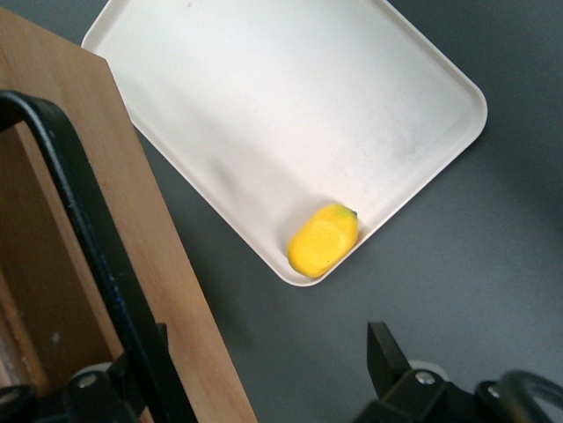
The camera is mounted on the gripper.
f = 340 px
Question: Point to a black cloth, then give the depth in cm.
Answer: This photo doesn't show any black cloth.

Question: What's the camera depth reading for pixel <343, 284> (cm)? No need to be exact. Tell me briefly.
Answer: 37 cm from the camera.

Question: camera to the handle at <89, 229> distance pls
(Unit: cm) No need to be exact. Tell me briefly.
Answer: Maybe 10 cm.

